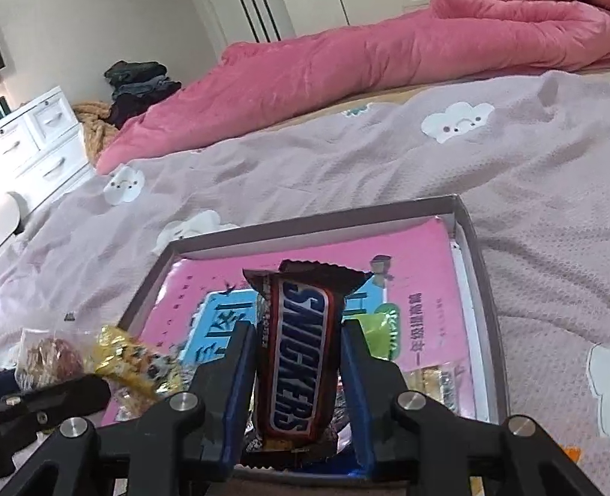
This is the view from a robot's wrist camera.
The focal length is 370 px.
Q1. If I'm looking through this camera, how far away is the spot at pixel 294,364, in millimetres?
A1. approximately 112 millimetres

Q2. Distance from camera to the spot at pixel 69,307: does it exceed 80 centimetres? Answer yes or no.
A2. no

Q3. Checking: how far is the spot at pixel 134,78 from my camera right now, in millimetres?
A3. approximately 1970 millimetres

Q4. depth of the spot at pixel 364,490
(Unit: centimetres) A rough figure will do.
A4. approximately 17 centimetres

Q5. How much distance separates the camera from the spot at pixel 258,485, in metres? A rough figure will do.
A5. approximately 0.19 metres

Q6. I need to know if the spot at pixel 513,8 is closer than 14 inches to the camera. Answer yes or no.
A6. no

